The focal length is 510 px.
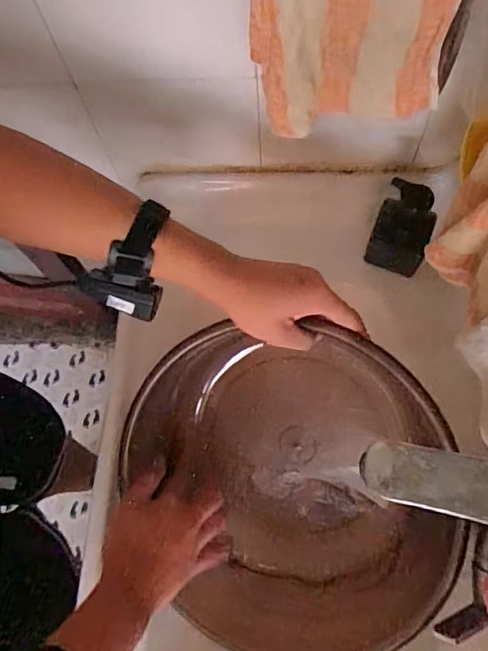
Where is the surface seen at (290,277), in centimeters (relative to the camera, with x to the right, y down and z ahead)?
(4.2, -4.7, 45.4)

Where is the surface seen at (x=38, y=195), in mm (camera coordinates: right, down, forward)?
(-167, -109, 405)

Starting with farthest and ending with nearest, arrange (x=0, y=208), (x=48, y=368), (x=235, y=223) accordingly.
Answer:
(x=48, y=368) → (x=235, y=223) → (x=0, y=208)

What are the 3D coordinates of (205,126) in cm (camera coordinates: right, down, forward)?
(-4.7, -24.8, 59.6)

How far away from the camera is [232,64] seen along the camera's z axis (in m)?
0.498

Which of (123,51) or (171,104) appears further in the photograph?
(171,104)

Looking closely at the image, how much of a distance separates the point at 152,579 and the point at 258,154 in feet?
1.569

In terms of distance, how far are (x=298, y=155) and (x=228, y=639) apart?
20.90 inches

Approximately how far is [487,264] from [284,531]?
0.368m

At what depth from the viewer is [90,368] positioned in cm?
134.5

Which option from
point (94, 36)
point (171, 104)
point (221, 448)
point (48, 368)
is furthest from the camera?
point (48, 368)

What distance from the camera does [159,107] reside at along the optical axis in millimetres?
568

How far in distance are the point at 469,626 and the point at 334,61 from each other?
460mm

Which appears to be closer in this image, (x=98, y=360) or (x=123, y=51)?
(x=123, y=51)

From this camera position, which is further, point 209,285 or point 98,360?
point 98,360

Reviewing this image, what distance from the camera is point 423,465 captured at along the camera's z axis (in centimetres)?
36.8

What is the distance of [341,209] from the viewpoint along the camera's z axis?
673 mm

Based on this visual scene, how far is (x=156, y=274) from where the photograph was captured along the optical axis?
431mm

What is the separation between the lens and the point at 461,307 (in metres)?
0.579

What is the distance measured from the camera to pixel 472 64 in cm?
50.0

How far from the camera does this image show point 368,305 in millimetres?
637

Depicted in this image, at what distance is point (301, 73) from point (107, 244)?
0.220 meters

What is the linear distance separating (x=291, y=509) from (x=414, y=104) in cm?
44.8
